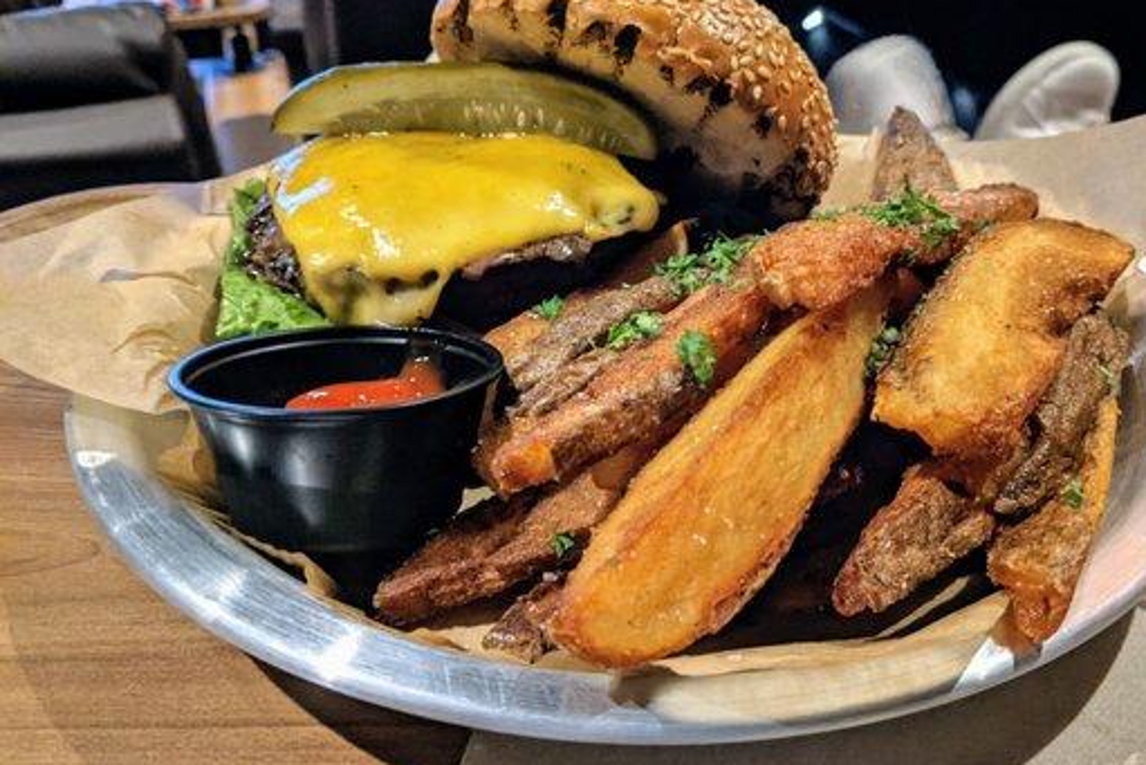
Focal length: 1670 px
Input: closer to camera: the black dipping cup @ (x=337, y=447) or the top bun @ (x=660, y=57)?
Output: The black dipping cup
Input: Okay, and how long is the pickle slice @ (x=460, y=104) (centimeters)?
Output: About 9.8 cm
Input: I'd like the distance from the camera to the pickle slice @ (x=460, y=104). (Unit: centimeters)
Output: About 45.1 cm
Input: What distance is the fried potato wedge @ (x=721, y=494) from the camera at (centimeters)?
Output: About 31.3 cm
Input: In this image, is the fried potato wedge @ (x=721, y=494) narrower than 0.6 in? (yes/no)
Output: No
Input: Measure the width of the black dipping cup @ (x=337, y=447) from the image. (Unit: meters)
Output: About 0.059 m
